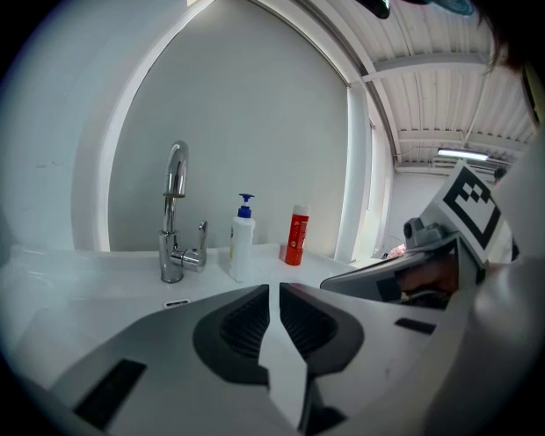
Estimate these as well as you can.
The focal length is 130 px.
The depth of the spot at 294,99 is 62.1 centimeters.
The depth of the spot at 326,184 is 92.8 centimeters.
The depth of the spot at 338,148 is 99.7 centimeters.
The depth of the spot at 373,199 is 178.1 centimeters.
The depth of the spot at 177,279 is 23.4 centimeters.
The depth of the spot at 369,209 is 180.8 centimeters.
